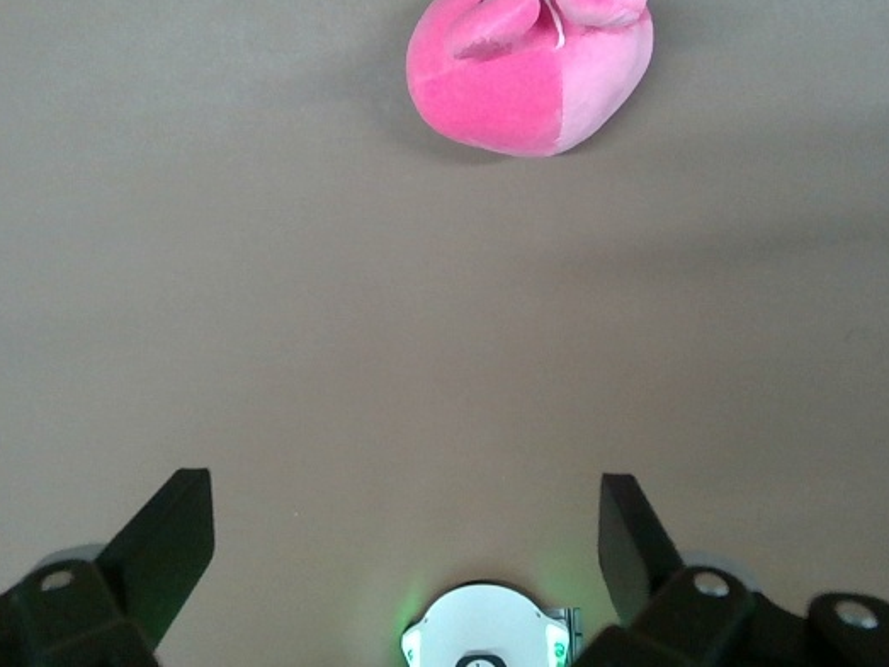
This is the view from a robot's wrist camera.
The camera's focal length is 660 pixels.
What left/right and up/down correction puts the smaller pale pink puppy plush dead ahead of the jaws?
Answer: Approximately 2.3 inches right and 6.8 inches up.
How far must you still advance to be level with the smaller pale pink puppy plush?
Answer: Roughly 10.5 inches.
